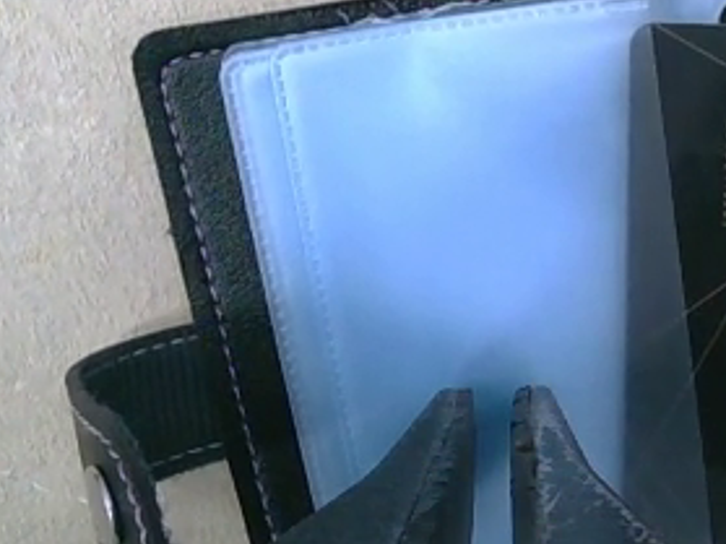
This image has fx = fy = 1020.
> Which of the two, the point at (456, 451) or the point at (503, 342), is further from the camera?
The point at (503, 342) lies farther out.
> Which of the two, the point at (160, 58) or the point at (435, 435), is further from the camera?
The point at (160, 58) lies farther out.
> Measure how far the point at (370, 154) and the point at (160, 58) are from each other. Report lengths in cm.
~3.2 cm
> Camera distance of the point at (378, 240) in cm?
About 14.7 cm.
> Is the separation between the point at (597, 63) and the camera under 8 cm?
No
> If you measured straight from the point at (435, 435) to the point at (456, 451) with a ruler, what would you get in cm?
approx 0.4 cm
